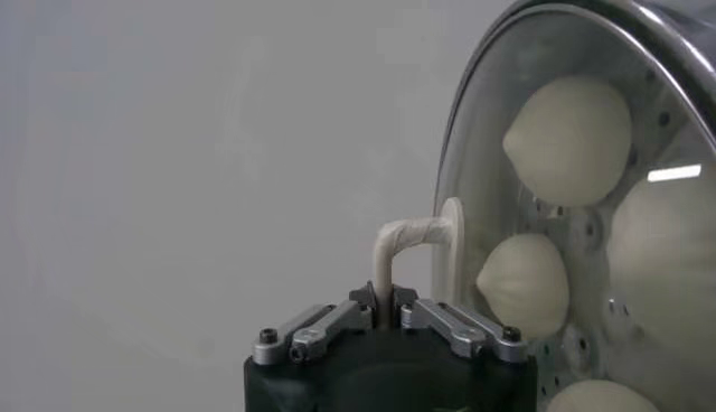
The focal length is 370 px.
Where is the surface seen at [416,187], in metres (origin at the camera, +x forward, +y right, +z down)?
(0.545, 0.084, -0.030)

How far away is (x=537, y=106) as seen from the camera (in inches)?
8.49

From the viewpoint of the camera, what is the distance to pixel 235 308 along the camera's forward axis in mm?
523

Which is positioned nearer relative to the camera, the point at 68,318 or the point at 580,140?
the point at 580,140

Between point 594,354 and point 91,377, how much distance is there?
612 mm

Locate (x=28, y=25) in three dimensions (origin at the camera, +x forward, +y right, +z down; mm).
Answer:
(524, -475, -261)

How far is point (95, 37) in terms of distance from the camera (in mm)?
527

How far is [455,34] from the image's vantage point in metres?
0.56

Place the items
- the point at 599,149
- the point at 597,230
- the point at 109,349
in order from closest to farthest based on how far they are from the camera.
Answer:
the point at 599,149
the point at 597,230
the point at 109,349

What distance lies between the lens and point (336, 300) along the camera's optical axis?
53.2 cm

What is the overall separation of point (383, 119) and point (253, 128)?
0.623 ft

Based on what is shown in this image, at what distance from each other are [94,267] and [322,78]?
16.69 inches

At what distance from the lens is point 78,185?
52.3cm

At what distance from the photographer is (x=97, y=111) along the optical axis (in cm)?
52.6

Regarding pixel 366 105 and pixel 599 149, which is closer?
pixel 599 149

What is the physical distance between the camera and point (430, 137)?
1.800 feet

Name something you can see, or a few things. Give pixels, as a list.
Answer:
- white handle [405, 237]
- lid [469, 213]

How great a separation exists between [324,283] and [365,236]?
8.9 cm
